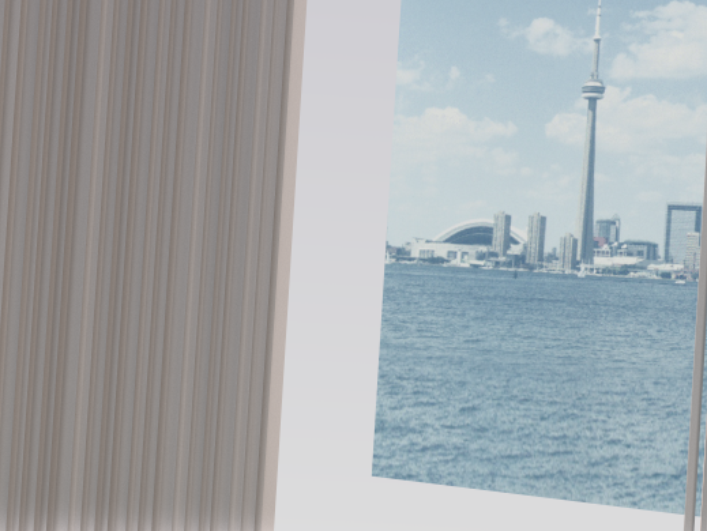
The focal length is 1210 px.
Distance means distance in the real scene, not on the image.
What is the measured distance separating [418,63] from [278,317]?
104 ft

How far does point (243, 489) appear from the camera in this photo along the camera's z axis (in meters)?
2.54

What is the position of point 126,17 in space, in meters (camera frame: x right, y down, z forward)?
(-0.47, -0.51, 2.53)

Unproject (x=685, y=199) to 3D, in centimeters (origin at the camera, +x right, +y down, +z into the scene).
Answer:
(858, -171, 3068)

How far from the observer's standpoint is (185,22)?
8.27 feet

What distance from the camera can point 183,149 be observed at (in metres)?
2.52

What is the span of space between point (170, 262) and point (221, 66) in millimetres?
421

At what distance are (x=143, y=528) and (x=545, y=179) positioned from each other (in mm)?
30336

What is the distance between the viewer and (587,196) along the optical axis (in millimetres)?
31720

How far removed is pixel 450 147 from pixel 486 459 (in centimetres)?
860

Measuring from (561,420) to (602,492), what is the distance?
7.05 feet

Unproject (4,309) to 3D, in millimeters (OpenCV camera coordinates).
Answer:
(-698, 89, 2480)

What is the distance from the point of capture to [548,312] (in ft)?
105

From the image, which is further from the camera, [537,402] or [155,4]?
[537,402]

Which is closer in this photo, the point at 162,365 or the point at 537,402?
the point at 162,365

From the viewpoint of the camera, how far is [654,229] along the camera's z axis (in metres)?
31.0

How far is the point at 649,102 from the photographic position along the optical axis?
31.1 m

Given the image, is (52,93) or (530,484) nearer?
(52,93)

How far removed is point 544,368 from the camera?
105ft

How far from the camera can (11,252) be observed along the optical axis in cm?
248

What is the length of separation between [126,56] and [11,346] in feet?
2.08
